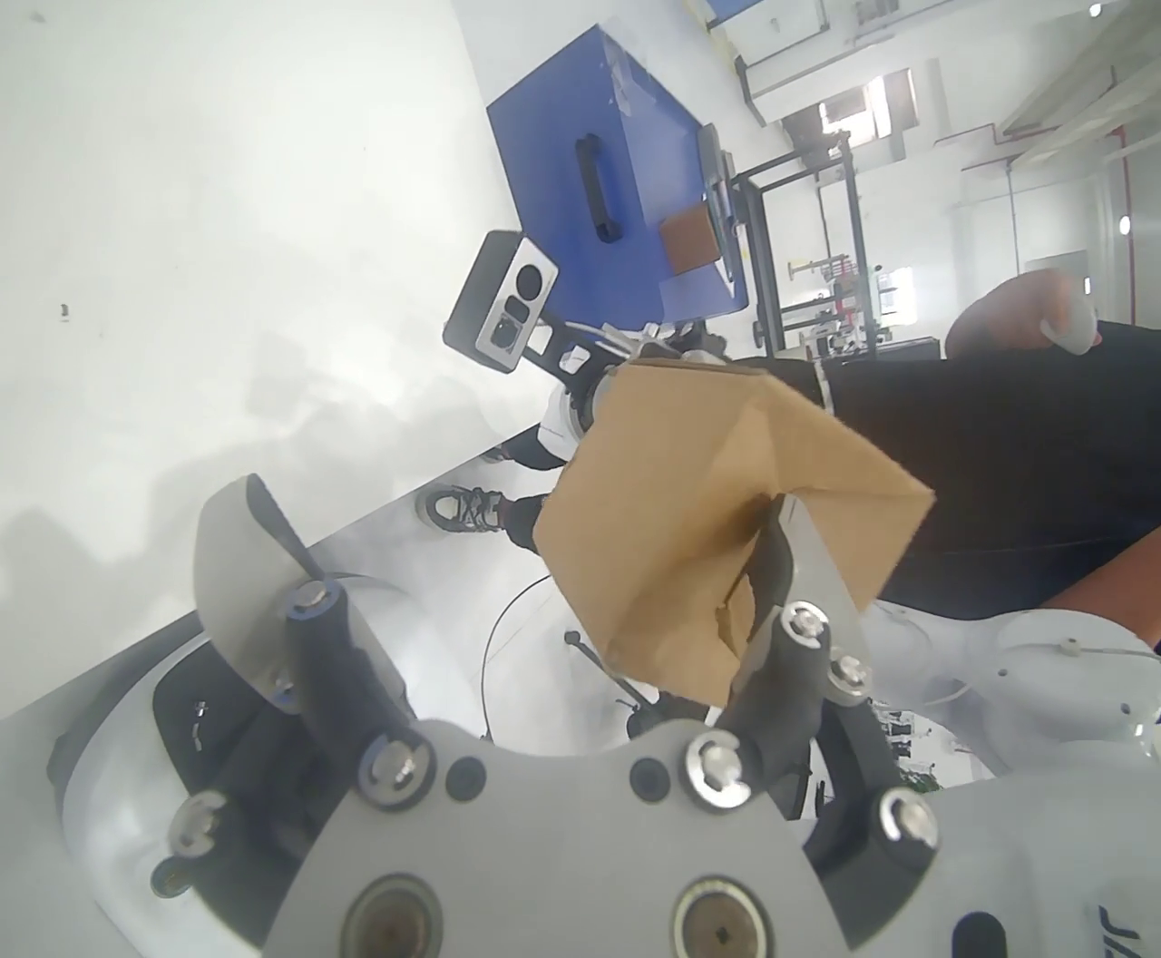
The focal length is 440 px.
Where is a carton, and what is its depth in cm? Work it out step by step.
Position in the image: (688, 510)
Edge pixels: (628, 675), (801, 395)
Apparent size = sqrt((801 - 628)^2 + (675 - 395)^2) = 329 px
True size: about 8.2 cm
Depth = focal length * true size / apparent size = 440 * 8.2 / 329 = 11.0 cm
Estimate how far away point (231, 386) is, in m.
0.323
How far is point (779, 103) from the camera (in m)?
4.758
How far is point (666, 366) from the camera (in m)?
0.138
